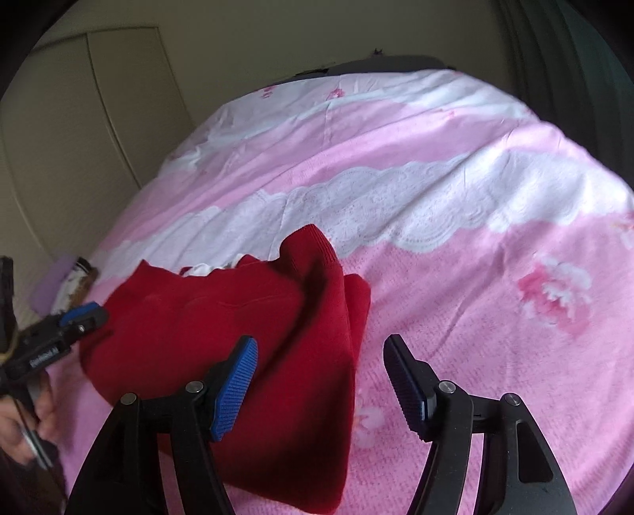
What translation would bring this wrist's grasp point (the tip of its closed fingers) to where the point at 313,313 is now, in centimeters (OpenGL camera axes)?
(-0.6, 1.0, -2.5)

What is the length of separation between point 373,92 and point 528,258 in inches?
20.15

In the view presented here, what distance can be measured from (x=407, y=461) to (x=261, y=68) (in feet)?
7.60

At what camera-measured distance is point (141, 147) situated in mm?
1305

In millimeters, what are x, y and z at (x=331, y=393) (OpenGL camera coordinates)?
(6, -66, -121)

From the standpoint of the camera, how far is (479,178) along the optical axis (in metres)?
0.20

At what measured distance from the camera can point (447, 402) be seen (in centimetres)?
6.2

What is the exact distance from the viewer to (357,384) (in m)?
0.15

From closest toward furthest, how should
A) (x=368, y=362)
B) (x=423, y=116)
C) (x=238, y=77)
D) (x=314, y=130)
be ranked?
(x=368, y=362), (x=423, y=116), (x=314, y=130), (x=238, y=77)

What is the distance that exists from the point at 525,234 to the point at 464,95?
1.588 ft

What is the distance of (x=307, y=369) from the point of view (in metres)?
0.13

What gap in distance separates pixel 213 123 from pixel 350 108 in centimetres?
54.3

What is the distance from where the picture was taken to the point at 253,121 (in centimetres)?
56.6

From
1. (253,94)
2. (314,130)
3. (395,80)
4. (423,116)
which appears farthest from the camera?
(253,94)

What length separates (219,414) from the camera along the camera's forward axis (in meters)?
0.07

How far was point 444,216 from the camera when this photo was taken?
193 millimetres

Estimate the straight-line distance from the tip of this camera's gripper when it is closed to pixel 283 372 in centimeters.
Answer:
2.9

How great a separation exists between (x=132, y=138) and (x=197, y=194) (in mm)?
1581

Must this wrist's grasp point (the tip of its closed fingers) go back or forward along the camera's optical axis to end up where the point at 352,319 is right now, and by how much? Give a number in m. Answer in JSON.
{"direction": "forward", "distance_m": 0.034}

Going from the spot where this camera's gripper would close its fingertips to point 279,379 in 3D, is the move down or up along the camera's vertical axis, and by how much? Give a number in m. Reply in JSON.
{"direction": "down", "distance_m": 0.023}

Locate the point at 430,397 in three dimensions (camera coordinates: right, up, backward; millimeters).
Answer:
(36, -41, -67)

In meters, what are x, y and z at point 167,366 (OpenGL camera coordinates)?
(-0.117, -0.072, -0.149)

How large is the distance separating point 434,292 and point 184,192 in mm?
600

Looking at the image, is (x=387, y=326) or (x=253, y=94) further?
(x=253, y=94)

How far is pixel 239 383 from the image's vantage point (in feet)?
0.29

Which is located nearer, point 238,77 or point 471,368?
point 471,368
